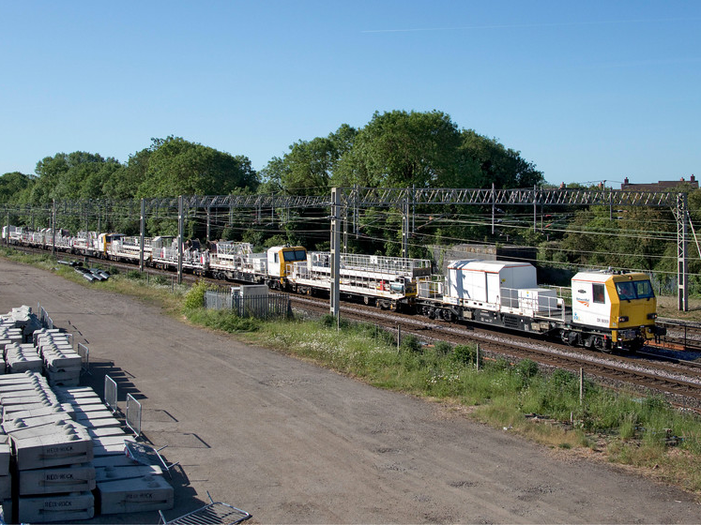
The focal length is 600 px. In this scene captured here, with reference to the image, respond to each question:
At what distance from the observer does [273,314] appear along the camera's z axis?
2836cm

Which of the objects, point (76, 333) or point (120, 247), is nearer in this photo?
point (76, 333)

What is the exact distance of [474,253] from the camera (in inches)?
1732

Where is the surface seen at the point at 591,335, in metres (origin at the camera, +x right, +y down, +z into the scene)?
(9.07, 2.73, 22.65)

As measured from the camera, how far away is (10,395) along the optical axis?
40.8ft

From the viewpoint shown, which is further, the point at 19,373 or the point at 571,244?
the point at 571,244

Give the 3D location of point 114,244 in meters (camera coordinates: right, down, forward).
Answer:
(-24.70, -1.92, 63.42)

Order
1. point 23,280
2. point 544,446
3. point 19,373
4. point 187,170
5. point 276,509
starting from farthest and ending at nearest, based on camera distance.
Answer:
1. point 187,170
2. point 23,280
3. point 19,373
4. point 544,446
5. point 276,509

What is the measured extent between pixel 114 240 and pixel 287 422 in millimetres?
56100

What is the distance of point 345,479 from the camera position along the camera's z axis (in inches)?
423

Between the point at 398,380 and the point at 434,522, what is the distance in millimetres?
8484

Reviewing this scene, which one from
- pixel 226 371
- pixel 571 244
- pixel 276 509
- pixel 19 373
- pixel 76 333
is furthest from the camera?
pixel 571 244

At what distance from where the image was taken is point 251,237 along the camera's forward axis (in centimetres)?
6662

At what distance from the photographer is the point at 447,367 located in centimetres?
1828

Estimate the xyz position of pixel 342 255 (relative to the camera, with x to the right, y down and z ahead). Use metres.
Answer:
(-0.52, -0.44, 37.22)

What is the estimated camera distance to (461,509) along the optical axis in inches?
377

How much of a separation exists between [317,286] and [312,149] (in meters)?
35.6

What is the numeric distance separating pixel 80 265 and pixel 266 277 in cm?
2176

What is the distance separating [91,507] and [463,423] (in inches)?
324

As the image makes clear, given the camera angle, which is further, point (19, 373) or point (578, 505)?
point (19, 373)

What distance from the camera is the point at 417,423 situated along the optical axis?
14.0m

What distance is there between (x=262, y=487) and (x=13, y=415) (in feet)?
15.4

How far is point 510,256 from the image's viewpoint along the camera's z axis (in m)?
44.7
